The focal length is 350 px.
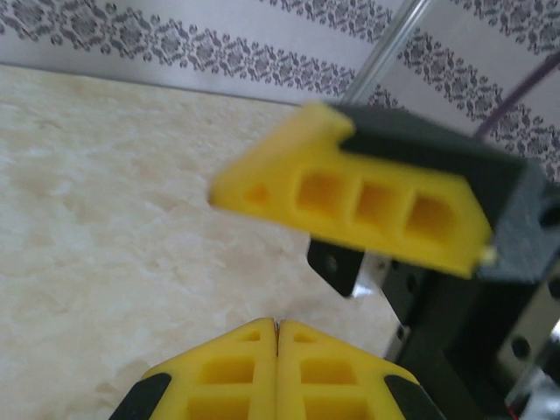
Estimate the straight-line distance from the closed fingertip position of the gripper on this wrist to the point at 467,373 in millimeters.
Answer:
60

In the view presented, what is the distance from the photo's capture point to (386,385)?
61 mm

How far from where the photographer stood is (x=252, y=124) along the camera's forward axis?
1.998 feet

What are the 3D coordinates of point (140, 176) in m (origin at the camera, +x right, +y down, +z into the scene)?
(-0.158, -0.043, 0.405)

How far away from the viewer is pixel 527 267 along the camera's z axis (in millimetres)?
73

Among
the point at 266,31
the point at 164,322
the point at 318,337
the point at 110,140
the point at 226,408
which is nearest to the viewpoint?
the point at 226,408

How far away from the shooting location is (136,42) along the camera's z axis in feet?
1.63

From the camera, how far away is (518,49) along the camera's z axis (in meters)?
0.58

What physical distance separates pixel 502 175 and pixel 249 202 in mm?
51

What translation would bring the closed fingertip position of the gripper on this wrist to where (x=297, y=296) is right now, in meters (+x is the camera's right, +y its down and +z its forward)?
(0.026, 0.060, 0.296)

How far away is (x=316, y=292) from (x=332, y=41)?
0.52 meters

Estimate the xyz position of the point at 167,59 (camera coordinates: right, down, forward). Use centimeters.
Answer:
(-16.8, -24.1, 53.9)

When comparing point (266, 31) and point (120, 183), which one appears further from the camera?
point (266, 31)

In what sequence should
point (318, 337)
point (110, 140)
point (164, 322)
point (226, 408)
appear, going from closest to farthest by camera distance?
point (226, 408), point (318, 337), point (164, 322), point (110, 140)

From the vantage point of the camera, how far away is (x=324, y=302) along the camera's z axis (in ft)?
1.31

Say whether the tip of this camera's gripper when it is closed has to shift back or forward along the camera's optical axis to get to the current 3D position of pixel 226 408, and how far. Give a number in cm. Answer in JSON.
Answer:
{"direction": "back", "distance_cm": 3.4}

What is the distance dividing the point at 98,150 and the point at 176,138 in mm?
111

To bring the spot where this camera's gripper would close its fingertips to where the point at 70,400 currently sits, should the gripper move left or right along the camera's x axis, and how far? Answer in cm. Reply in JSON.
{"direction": "left", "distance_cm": 14.1}

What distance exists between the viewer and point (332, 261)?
186mm

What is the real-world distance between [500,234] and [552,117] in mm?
652

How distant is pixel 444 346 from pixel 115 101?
50.4 cm

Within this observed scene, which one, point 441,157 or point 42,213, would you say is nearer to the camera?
point 441,157

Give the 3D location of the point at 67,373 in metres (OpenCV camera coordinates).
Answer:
(-0.148, 0.115, 0.244)

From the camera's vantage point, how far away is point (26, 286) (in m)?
0.27

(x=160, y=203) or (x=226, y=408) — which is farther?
(x=160, y=203)

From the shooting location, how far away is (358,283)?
6.83 inches

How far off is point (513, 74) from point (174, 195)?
23.64 inches
